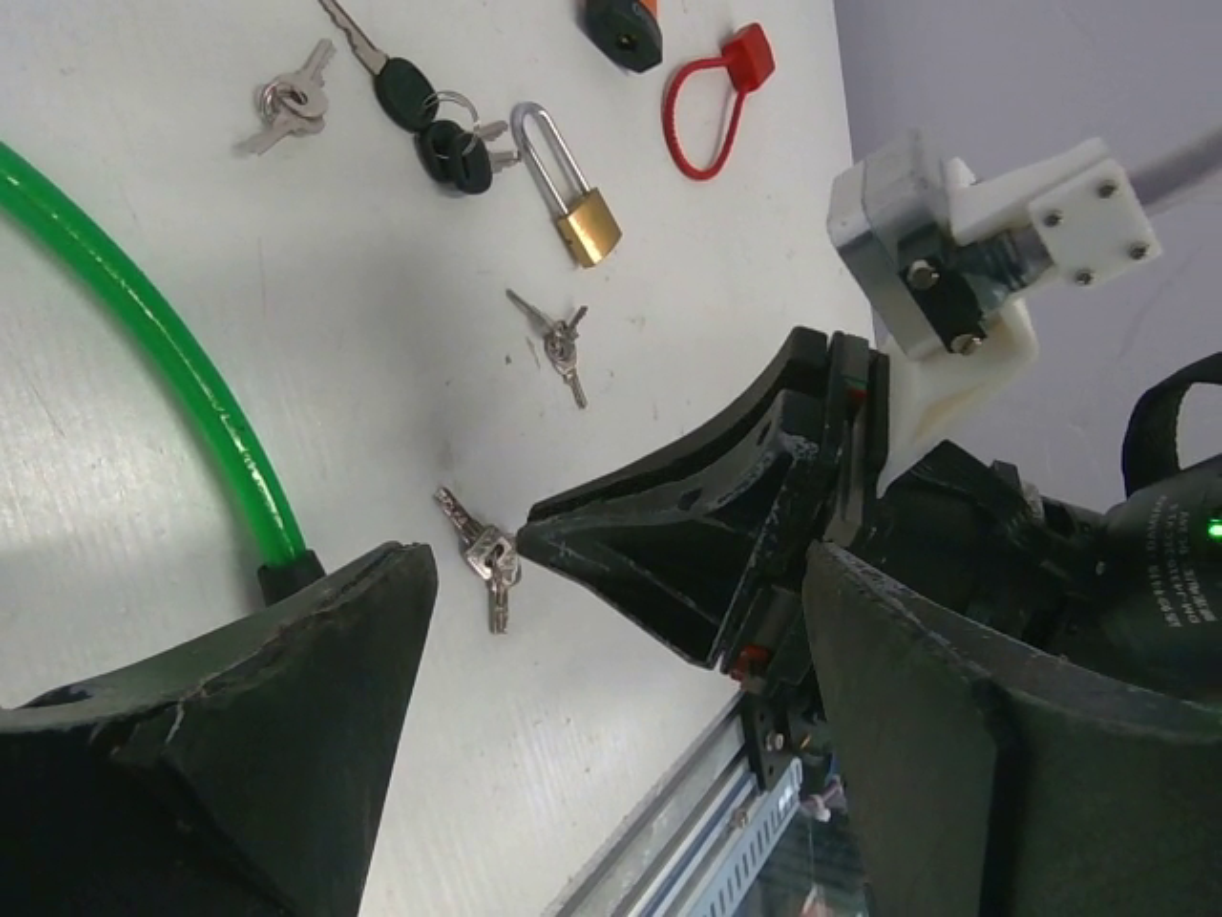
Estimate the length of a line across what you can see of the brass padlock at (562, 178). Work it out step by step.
True span ≈ 7.3 cm
Edge pixels: (523, 104), (603, 256)
Apparent span = √((603 - 523)² + (256 - 104)²) = 172 px
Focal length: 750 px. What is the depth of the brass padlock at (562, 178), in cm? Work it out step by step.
Distance from the camera = focal length · true span / apparent span = 750 · 7.3 / 172 = 31.8 cm
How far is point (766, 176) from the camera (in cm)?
52.8
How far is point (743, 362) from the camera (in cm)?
48.9
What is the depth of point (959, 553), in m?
0.202
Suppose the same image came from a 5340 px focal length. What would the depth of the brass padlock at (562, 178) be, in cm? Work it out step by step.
Distance from the camera = focal length · true span / apparent span = 5340 · 7.3 / 172 = 226.6 cm
